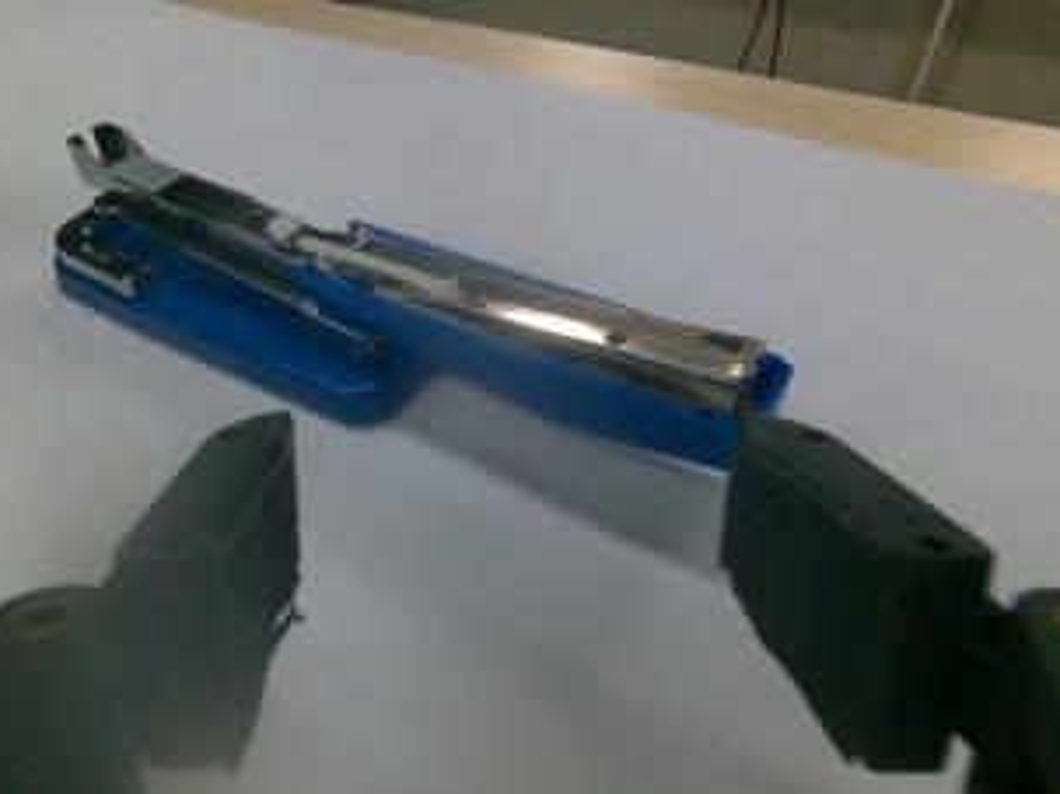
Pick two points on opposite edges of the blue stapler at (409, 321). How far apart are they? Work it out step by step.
Real span ≈ 4.5 cm
Edges: (376, 422), (434, 246)
Apparent span = √((434 − 376)² + (422 − 246)²) = 185 px
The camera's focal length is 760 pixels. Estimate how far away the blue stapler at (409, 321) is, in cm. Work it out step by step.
Distance from the camera = focal length × real span / apparent span = 760 × 4.5 / 185 = 18.5 cm
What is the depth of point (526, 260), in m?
0.236
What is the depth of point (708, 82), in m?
0.373
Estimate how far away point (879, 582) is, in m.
0.068
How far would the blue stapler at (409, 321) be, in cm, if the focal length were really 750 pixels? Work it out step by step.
Distance from the camera = focal length × real span / apparent span = 750 × 4.5 / 185 = 18.2 cm
